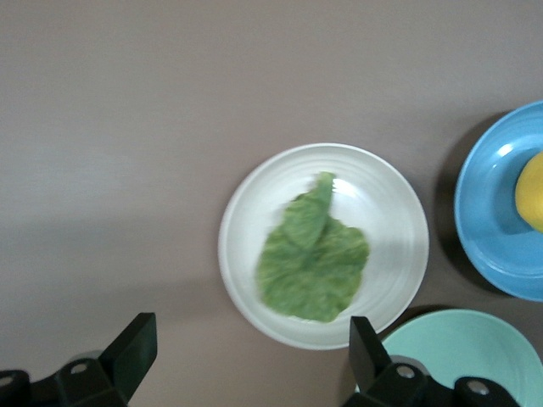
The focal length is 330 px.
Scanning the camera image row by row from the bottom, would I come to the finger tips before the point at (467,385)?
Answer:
No.
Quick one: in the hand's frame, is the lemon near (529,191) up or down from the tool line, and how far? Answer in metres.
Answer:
0.064 m up.
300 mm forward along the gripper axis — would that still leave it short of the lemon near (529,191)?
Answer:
No
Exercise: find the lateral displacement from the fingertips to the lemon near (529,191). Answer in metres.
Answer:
0.251 m to the right.
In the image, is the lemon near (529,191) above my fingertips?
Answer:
Yes.
